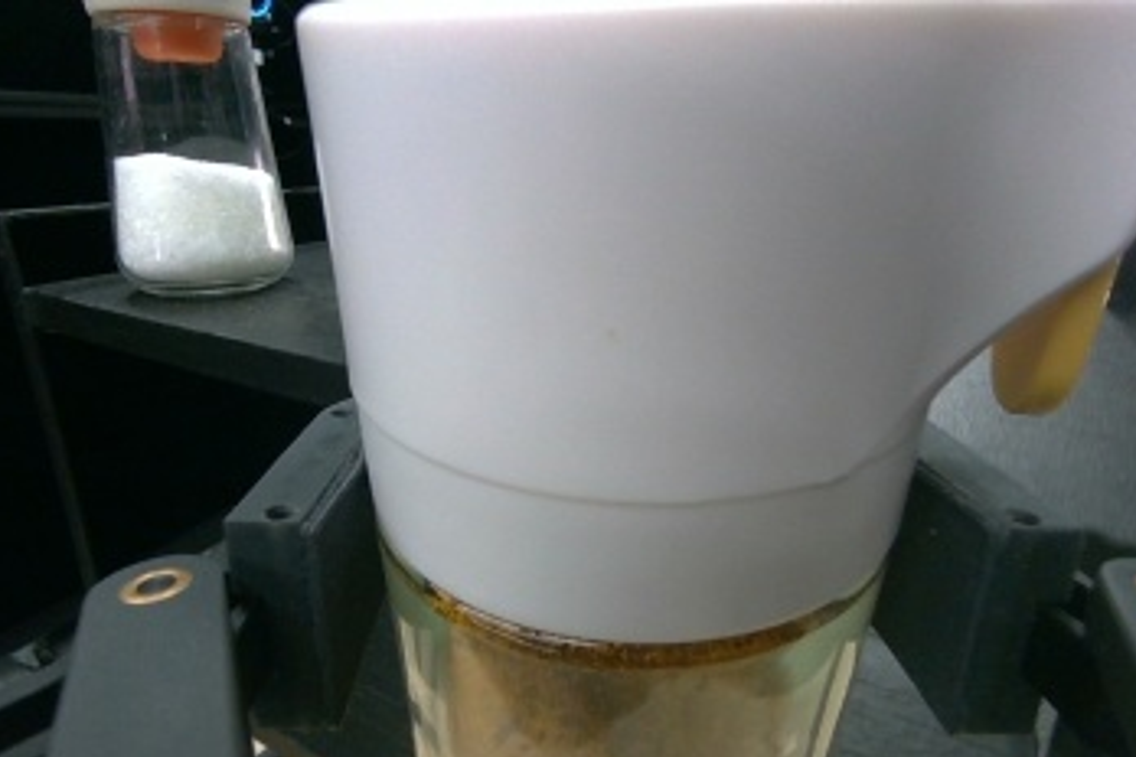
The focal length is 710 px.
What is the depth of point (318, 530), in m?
0.069
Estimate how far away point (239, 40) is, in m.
0.261
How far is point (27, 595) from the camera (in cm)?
116.5
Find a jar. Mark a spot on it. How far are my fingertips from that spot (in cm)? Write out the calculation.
Where the fingertips would meet: at (603, 445), depth ≈ 11.2 cm
Jar: at (204, 243), depth ≈ 26.1 cm
Forward = object depth − fingertip depth = 26.1 − 11.2 = 14.9 cm
Right of the fingertips ≈ -13.6 cm
Down from the fingertips ≈ -6.4 cm
Straight-line distance = √(forward² + right² + down²) = √(14.9² + (-13.6)² + (-6.4)²) = 21.2 cm
